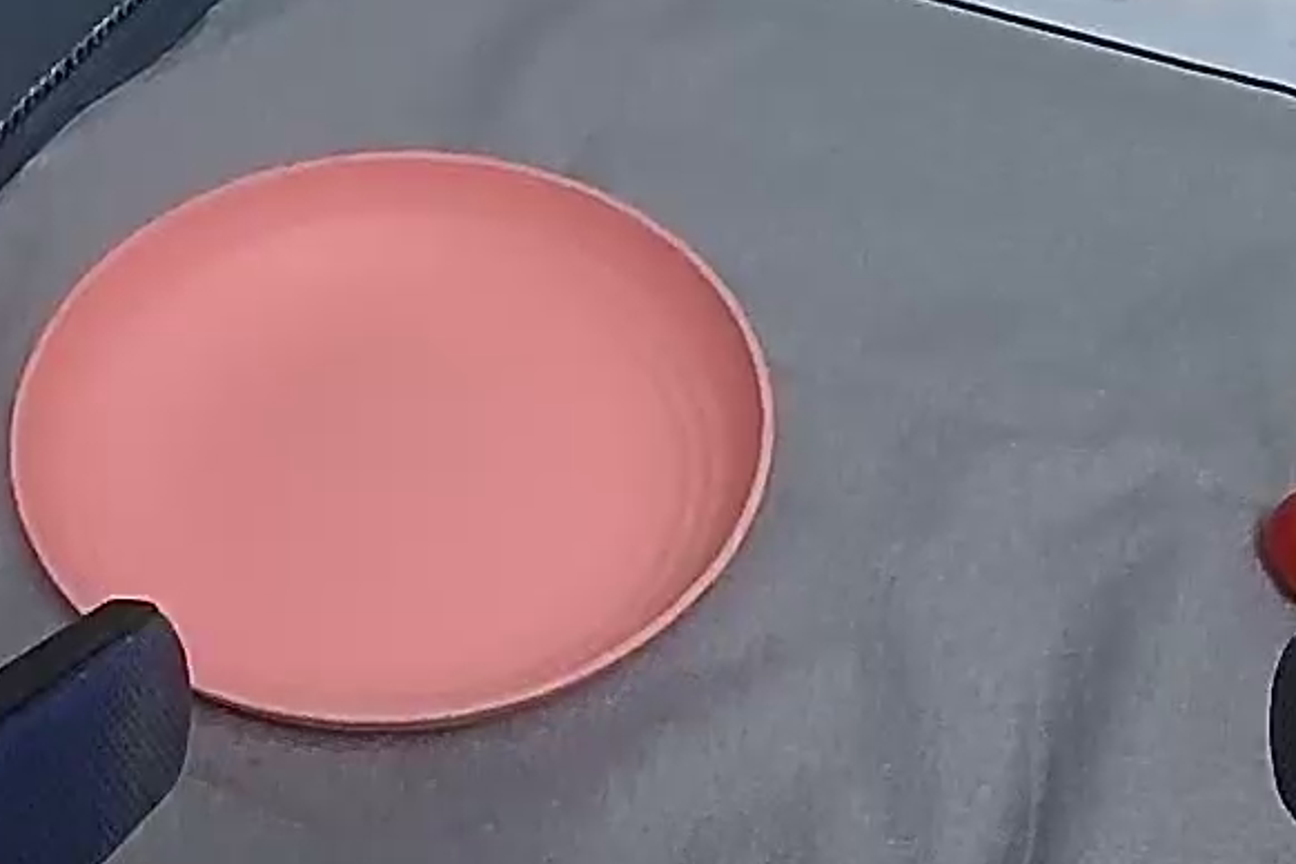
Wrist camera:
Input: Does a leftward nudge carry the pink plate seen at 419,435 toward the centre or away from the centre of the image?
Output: away from the centre
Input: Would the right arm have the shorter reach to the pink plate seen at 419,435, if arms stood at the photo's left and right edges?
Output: no
